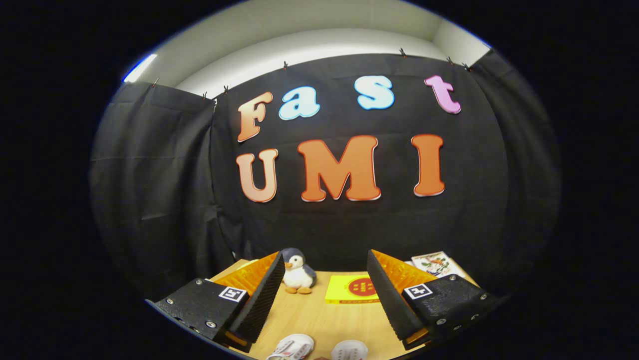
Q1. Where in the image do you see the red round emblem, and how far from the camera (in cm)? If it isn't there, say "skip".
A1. (353, 290), 46 cm

